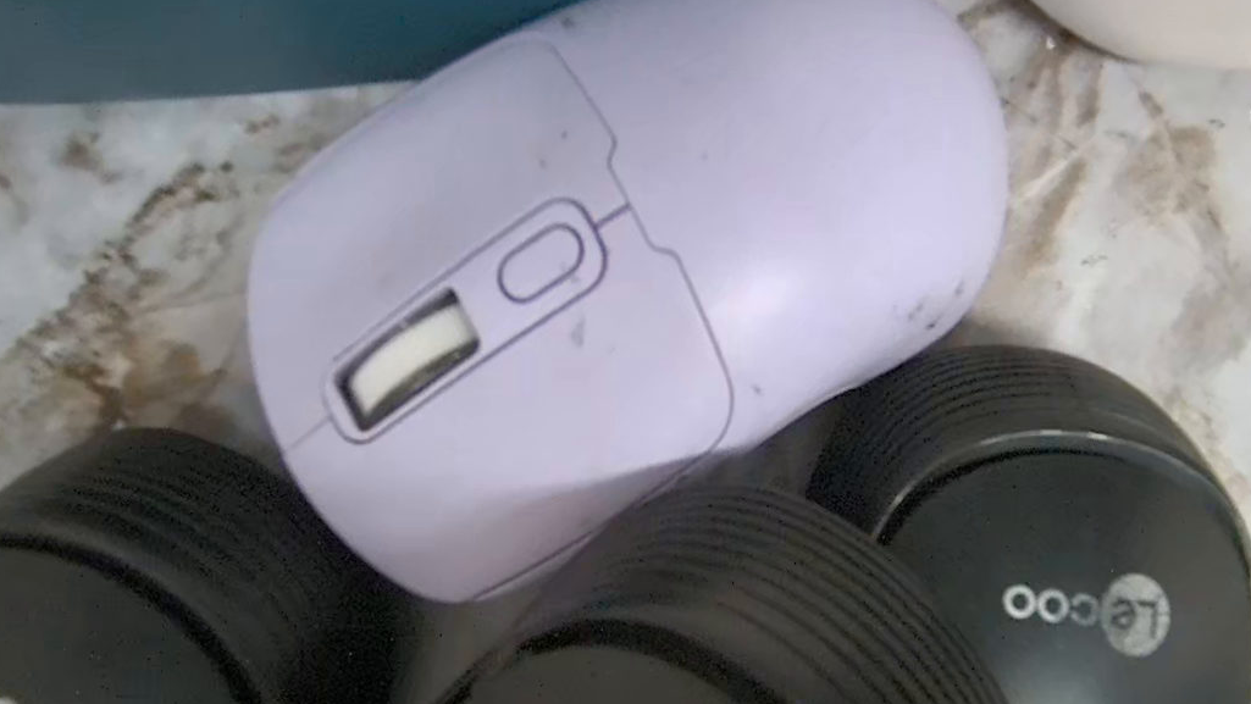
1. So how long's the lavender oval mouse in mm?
~102 mm
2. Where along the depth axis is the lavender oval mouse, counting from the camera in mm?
~90 mm
